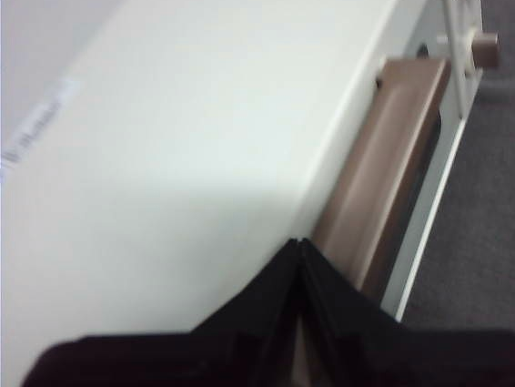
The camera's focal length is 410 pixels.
(1) After going 2 cm forward, am I still short of the beige bar handle at x=391, y=159? Answer yes or no.
Solution: Yes
(2) After going 8 cm forward, am I still short of the cream Toshiba oven at x=209, y=132? Answer yes or no.
Solution: No
(3) Which direction, left or right, aligns the end effector with the cream Toshiba oven at x=209, y=132? Tell me briefly.
Solution: Left, I think.
(4) How far do the fingertips need to slide left or right to match up with the beige bar handle at x=391, y=159? Use centimetres. Round it. Tell me briefly.
Solution: About 3 cm right.
